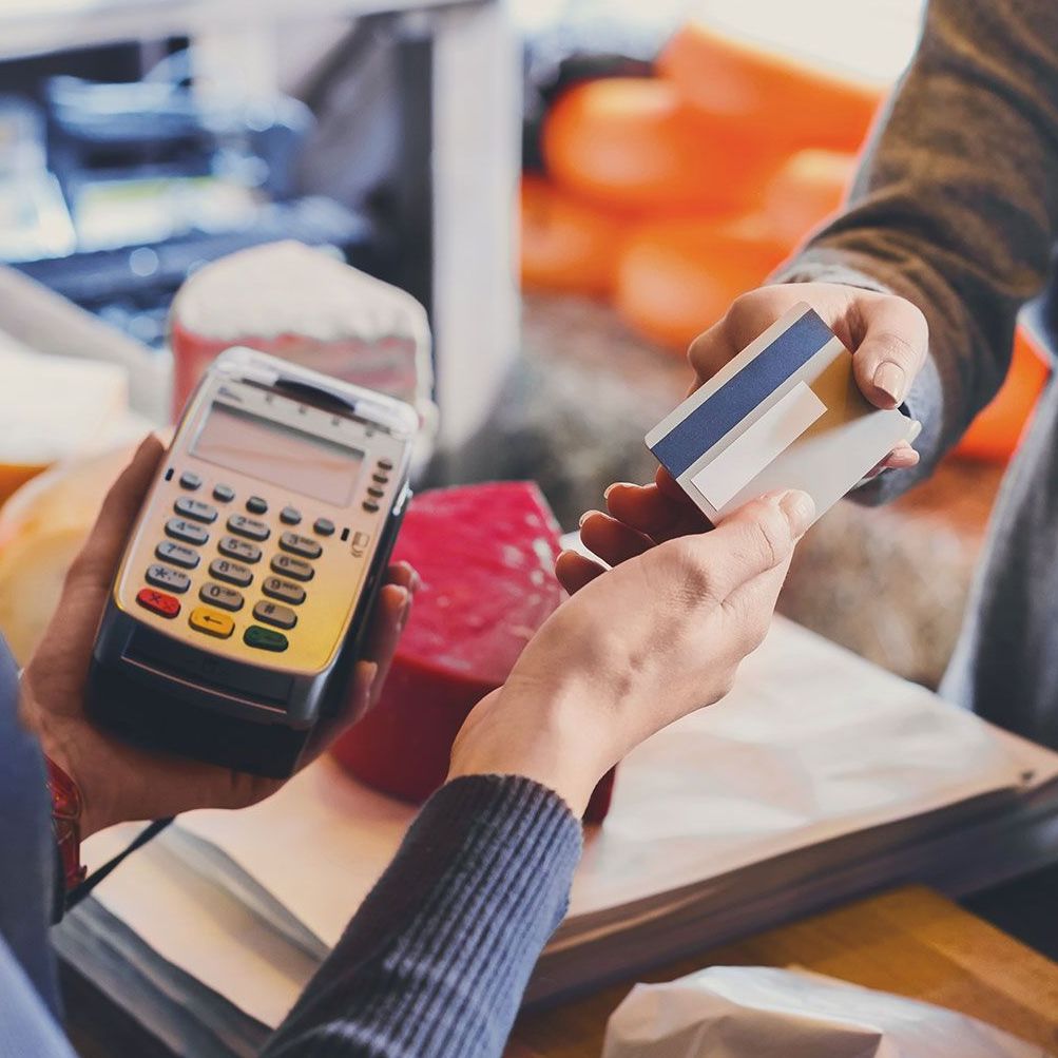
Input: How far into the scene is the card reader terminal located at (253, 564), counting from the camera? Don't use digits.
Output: Seventy-eight centimetres
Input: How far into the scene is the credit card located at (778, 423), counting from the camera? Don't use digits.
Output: Seventy centimetres
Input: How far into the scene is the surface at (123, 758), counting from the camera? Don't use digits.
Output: Seventy-nine centimetres
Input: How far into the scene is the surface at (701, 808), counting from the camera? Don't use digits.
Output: Eighty-three centimetres
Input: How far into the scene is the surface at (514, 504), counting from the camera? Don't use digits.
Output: Ninety-one centimetres
